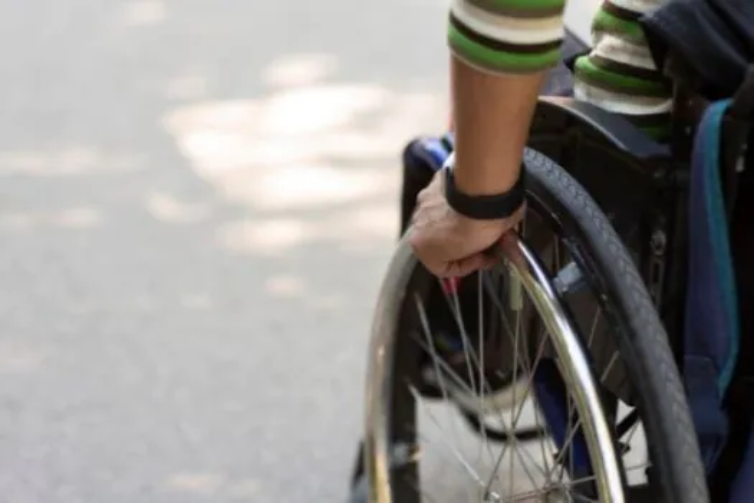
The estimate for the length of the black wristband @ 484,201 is 0.07 m.
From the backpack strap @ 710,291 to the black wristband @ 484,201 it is 0.20 m.
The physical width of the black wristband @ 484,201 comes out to 0.02 m.
